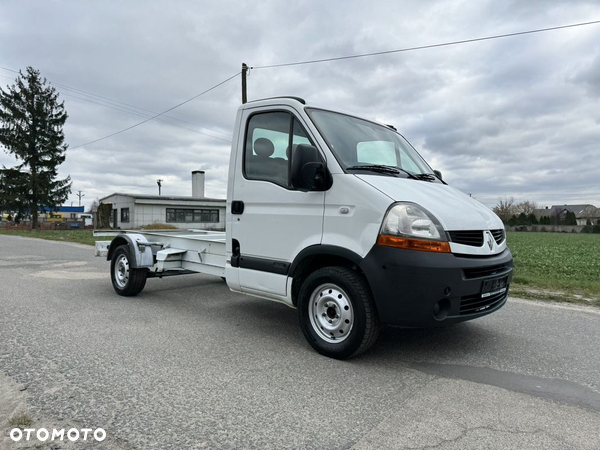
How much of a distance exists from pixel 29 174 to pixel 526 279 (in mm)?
39975

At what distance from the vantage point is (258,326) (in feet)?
16.1

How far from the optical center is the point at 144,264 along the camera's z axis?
6145mm

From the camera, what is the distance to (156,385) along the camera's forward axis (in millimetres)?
3182

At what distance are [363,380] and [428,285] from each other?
0.92 m

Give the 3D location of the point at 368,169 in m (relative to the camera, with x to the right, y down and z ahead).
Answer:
(0.65, -0.53, 4.01)

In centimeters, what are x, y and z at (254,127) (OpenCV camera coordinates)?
(-51, -109, 470)

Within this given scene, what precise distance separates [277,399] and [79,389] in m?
1.45

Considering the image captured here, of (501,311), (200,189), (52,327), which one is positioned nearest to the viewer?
(52,327)

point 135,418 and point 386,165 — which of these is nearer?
point 135,418

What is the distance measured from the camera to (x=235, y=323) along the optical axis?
16.5 feet

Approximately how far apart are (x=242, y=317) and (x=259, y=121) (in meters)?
2.42

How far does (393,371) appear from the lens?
11.6ft

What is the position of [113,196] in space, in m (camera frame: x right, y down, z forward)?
(-18.51, -2.83, 41.81)

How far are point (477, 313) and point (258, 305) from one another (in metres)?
3.20

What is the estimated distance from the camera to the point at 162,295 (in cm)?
667

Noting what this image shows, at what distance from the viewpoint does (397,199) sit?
3.52 metres

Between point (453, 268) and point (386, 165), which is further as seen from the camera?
point (386, 165)

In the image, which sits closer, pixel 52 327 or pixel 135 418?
pixel 135 418

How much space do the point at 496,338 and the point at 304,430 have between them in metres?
2.82

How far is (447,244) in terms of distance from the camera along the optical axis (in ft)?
11.2

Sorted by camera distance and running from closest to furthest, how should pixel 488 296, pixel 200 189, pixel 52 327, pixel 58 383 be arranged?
pixel 58 383, pixel 488 296, pixel 52 327, pixel 200 189

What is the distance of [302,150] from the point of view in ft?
12.2
